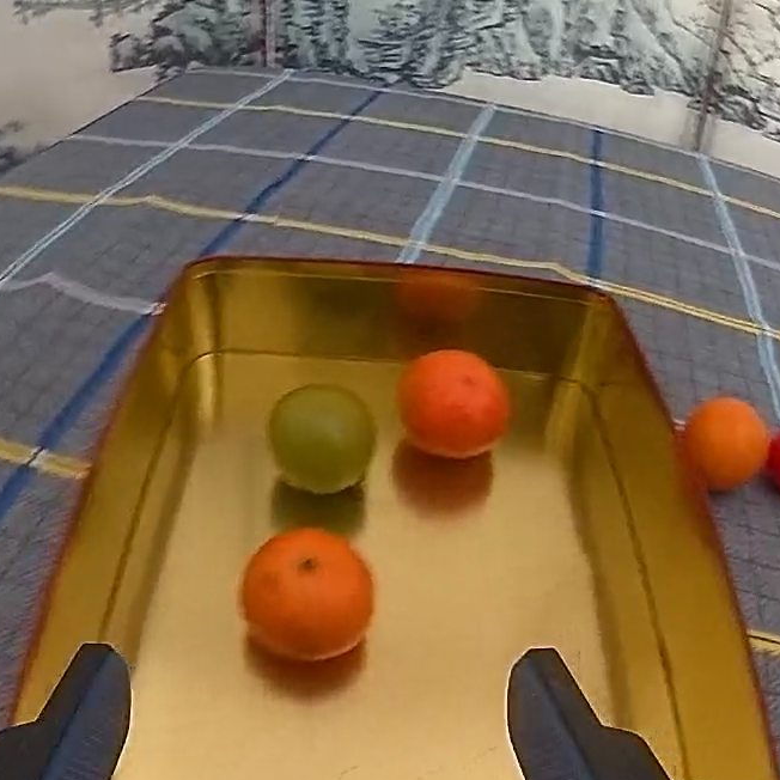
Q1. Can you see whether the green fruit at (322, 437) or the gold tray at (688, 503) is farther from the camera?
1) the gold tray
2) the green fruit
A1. 2) the green fruit

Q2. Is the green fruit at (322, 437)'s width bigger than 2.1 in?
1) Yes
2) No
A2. 2) No

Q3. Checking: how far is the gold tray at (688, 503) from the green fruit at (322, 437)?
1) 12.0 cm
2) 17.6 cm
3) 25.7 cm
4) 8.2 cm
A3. 1) 12.0 cm

